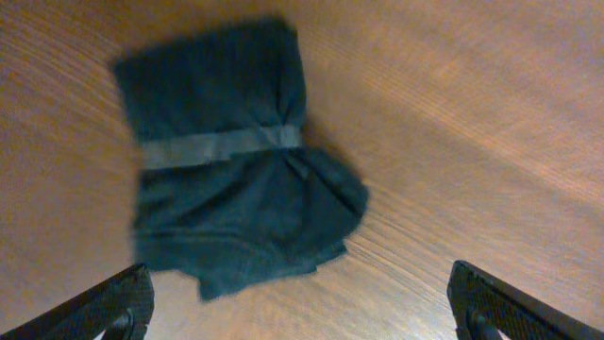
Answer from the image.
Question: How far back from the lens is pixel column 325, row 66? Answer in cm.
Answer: 21.0 cm

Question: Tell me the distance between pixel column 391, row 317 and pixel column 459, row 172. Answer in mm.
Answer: 106 mm

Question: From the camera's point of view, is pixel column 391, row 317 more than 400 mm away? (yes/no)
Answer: no

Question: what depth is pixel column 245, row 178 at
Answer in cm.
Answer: 20.7 cm

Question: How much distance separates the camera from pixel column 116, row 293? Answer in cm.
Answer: 7.8 cm

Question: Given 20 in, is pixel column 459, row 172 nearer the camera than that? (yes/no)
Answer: yes

